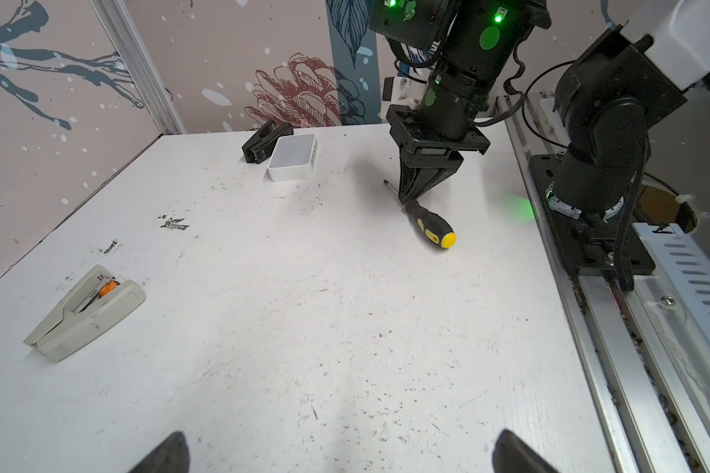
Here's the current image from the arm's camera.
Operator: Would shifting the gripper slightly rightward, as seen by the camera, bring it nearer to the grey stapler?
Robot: no
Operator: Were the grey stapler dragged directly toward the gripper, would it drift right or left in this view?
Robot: right
